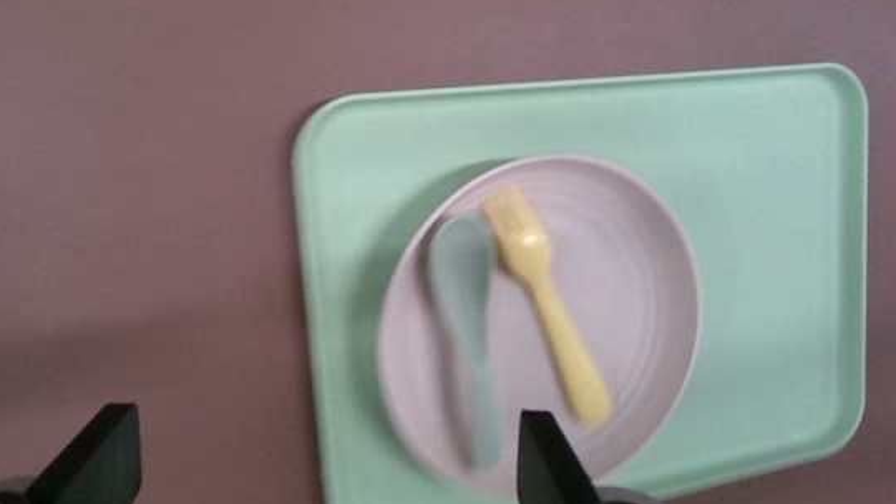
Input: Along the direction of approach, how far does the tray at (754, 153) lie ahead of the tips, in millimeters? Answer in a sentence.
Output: The tray at (754, 153) lies ahead of the gripper tips, along the gripper axis, by 249 mm.
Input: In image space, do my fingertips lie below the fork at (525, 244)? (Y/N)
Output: Y.
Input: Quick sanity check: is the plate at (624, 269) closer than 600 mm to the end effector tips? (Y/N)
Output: Y.
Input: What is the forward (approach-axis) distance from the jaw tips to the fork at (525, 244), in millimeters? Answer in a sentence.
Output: For the fingertips to be even with the fork at (525, 244), the arm must advance 186 mm.
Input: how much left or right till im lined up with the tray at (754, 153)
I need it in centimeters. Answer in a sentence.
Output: To be in line with the tray at (754, 153), the fingertips should slide 25.4 cm to the right.
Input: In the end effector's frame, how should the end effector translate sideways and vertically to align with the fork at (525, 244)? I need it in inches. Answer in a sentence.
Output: In the gripper's frame, pointing the fingers straight at the fork at (525, 244) calls for a shift of 3.7 in to the right and 0.9 in up.
